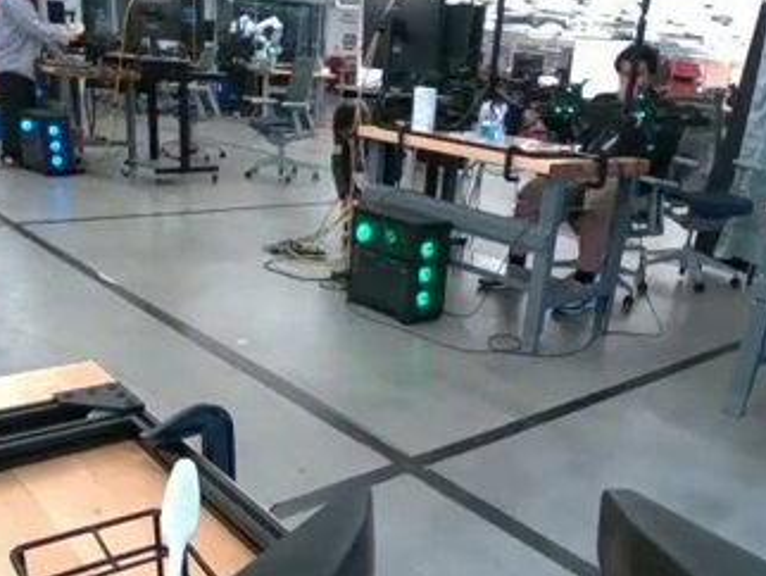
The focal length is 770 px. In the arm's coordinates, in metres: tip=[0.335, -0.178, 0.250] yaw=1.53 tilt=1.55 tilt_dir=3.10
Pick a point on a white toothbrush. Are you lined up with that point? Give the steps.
White toothbrush: pixel (181, 491)
Where the gripper would land if lowered vertically: below the picture
Error right in the picture ≈ -0.099 m
Error up in the picture ≈ 0.168 m
Picture right, in the arm's axes = (cos(yaw), sin(yaw)) = (cos(1.53), sin(1.53)) = (0.041, 0.999)
Picture up, in the arm's axes = (-sin(yaw), cos(yaw)) = (-0.999, 0.041)
Move = error right × picture right + error up × picture up = -0.099 × (0.041, 0.999) + 0.168 × (-0.999, 0.041) = (-0.172, -0.092) m
New position = tip + move = (0.335, -0.178) + (-0.172, -0.092) = (0.163, -0.270) m
Length of the move = √((-0.172)² + (-0.092)²) = 0.195 m
Lined up (within 0.02 m)? 0.195 ≥ 0.02, so no
